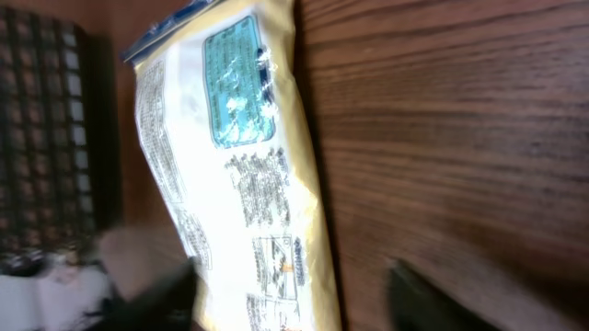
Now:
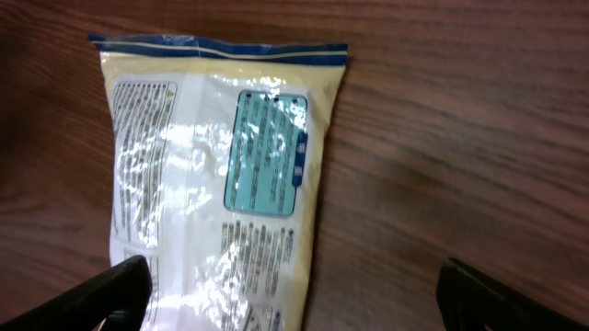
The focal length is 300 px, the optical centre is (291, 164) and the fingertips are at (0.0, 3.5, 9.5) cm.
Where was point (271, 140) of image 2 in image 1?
[235, 69]
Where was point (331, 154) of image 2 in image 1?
[312, 63]
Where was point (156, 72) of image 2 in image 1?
[155, 58]
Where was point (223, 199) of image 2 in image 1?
[213, 140]
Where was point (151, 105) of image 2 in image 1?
[152, 85]
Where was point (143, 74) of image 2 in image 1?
[149, 65]
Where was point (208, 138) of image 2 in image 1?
[188, 90]
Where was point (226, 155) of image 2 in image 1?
[203, 98]
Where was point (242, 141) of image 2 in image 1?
[213, 81]
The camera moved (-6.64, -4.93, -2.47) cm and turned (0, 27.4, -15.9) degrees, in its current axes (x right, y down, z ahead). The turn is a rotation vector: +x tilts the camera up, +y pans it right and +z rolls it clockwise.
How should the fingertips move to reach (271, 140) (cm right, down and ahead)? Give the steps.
Match in image 1: (235, 69)
Lens distortion: small
Without the rotation = (235, 69) rotated by (0, -27.4, 15.9) degrees = (98, 12)
Parallax in x = 98 - 271 = -173 px
Pixels from centre = 98 - 291 = -193 px
Depth = (focal length * move right - pixels from centre * move ahead) / parallax = (300 * (-6.64) - (-193) * (-2.47)) / (-173) = (-1992 - 476.71) / (-173) = -2468.71 / (-173) = 14.3 cm
Right of the camera = (x - centre x) * depth / focal length = (271 - 291) * 14.3 / 300 = -1.0 cm
Down from the camera = (y - centre y) * depth / focal length = (140 - 164) * 14.3 / 300 = -1.1 cm
Offset = (right, down, depth) - fingertips = (-1.0, -1.1, 14.3) - (0.0, 3.5, 9.5) = (-1.0, -4.6, 4.8) cm
Between the fingers? no
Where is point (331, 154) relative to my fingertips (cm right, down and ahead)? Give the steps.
Match in image 1: (312, 63)
Lens distortion: small
Without the rotation = (312, 63) rotated by (0, -27.4, 15.9) degrees = (194, 46)
Parallax in x = 194 - 331 = -137 px
Pixels from centre = 194 - 291 = -97 px
Depth = (focal length * move right - pixels from centre * move ahead) / parallax = (300 * (-6.64) - (-97) * (-2.47)) / (-137) = (-1992 - 239.59) / (-137) = -2231.59 / (-137) = 16.3 cm
Right of the camera = (x - centre x) * depth / focal length = (331 - 291) * 16.3 / 300 = 2.2 cm
Down from the camera = (y - centre y) * depth / focal length = (154 - 164) * 16.3 / 300 = -0.5 cm
Offset = (right, down, depth) - fingertips = (2.2, -0.5, 16.3) - (0.0, 3.5, 9.5) = (2.2, -4.0, 6.8) cm
Between the fingers? no
